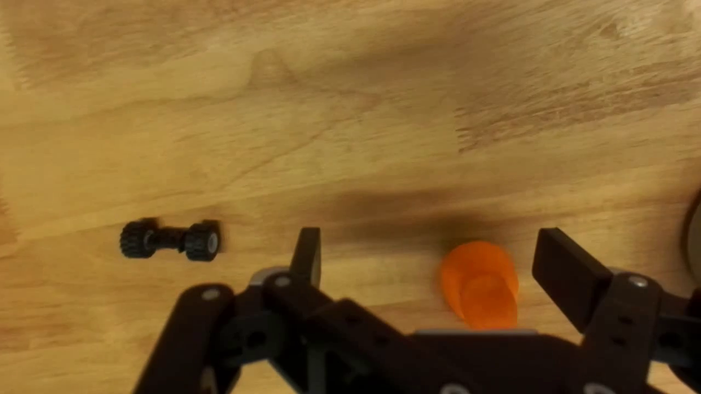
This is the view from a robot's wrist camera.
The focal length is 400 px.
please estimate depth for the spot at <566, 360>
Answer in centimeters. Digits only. 8.3
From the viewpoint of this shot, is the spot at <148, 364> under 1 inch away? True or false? false
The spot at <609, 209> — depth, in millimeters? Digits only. 196
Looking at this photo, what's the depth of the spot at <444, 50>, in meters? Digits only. 0.185
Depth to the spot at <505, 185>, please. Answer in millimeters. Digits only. 199
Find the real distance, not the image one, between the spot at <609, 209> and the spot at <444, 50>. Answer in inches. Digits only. 4.4
